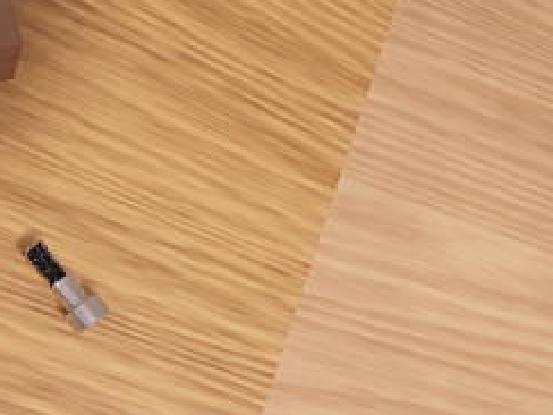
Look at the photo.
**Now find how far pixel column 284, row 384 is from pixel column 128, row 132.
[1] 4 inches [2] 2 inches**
1

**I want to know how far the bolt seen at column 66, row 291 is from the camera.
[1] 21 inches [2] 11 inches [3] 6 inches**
2

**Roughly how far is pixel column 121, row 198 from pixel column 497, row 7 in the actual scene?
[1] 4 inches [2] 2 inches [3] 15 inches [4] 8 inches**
4

